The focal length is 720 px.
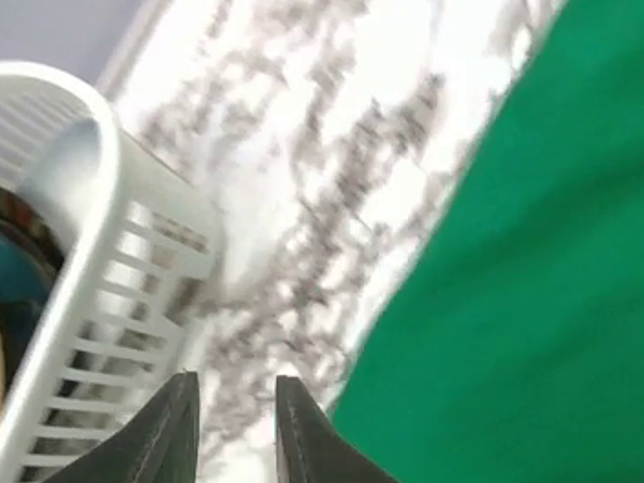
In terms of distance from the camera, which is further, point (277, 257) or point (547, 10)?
point (277, 257)

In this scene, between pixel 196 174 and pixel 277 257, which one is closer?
pixel 277 257

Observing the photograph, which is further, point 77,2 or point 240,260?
point 77,2

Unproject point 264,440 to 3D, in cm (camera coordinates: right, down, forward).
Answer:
(-4.4, 15.0, 52.9)

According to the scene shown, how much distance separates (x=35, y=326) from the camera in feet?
1.761

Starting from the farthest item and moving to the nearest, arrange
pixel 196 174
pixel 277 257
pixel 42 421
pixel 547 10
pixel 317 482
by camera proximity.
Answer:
pixel 196 174 > pixel 277 257 > pixel 547 10 > pixel 42 421 > pixel 317 482

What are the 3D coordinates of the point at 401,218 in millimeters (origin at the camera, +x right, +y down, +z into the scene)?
(57, -16, 531)

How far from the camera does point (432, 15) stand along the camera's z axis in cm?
57.3

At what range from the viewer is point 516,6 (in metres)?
0.540

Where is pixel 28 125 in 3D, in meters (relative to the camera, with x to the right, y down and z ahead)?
(-0.259, -0.102, 0.621)

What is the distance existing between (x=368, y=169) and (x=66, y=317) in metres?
0.250

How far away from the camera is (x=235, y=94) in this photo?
2.135 ft

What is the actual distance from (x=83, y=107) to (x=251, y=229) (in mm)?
164

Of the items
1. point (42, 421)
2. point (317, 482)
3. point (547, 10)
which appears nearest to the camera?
point (317, 482)

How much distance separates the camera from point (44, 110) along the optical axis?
1.932 ft

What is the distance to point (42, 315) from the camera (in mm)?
543

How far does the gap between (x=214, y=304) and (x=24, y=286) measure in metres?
0.154

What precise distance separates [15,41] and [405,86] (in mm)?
380

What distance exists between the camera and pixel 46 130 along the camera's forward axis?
0.610m

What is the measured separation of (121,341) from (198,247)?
0.095 metres

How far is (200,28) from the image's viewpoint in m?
0.701

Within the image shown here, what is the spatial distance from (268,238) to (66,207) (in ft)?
0.595

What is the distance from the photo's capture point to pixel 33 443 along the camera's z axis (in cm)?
47.1
